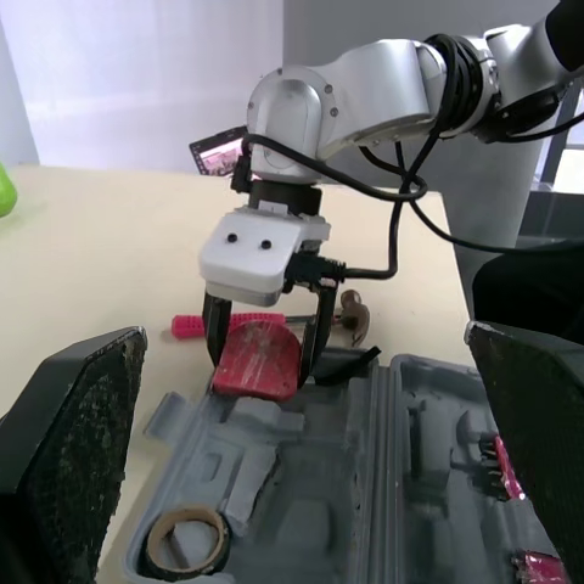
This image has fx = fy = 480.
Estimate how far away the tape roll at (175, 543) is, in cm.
23.7
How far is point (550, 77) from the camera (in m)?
0.320
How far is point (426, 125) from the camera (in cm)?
30.7
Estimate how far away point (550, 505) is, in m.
0.075
